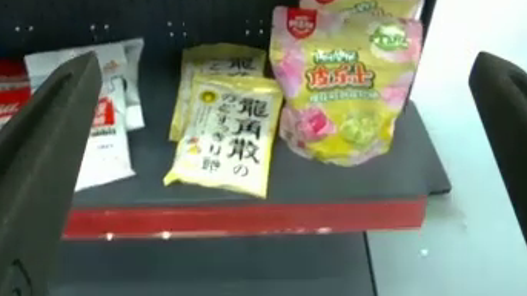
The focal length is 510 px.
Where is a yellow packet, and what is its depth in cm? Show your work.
Pixel: (223, 155)
Opposite edges: (186, 126), (272, 141)
Size in pixels = sqrt((272 - 186)^2 + (141 - 126)^2) = 87 px
Actual size ≈ 11.7 cm
Depth = focal length * actual size / size in pixels = 510 * 11.7 / 87 = 68.6 cm
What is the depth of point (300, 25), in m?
0.589
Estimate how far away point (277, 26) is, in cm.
59.6
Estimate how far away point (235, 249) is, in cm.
101.4
